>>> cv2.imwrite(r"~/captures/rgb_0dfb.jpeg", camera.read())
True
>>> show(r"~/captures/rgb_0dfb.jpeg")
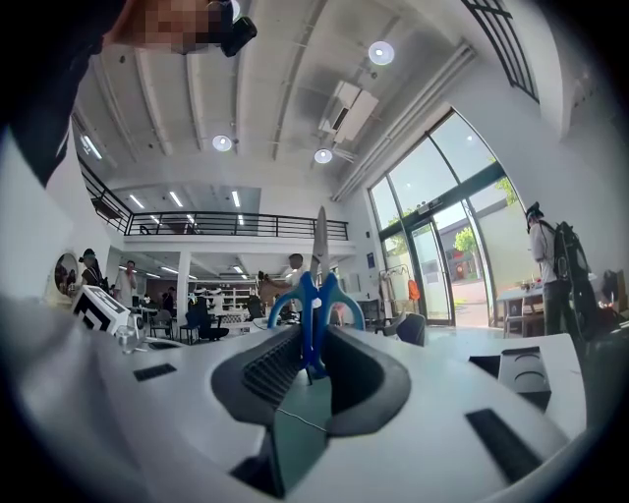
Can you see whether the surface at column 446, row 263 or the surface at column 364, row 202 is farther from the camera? the surface at column 364, row 202
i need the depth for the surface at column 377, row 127 3.69 metres
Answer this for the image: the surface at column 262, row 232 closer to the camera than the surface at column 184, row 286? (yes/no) no
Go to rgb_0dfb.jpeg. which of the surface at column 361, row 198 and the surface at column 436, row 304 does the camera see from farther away the surface at column 361, row 198
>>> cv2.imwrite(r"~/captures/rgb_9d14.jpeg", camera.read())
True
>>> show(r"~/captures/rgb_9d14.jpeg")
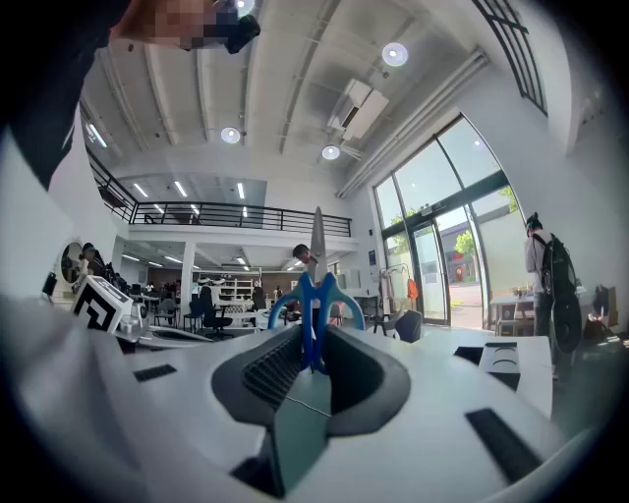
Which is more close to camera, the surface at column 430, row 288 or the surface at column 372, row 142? the surface at column 430, row 288
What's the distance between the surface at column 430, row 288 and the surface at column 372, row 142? 4.88 metres
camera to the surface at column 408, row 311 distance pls 1.36 metres
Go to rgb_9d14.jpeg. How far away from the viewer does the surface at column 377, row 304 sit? 4.12 metres
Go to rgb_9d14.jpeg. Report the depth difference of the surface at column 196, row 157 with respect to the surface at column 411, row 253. 0.78 metres
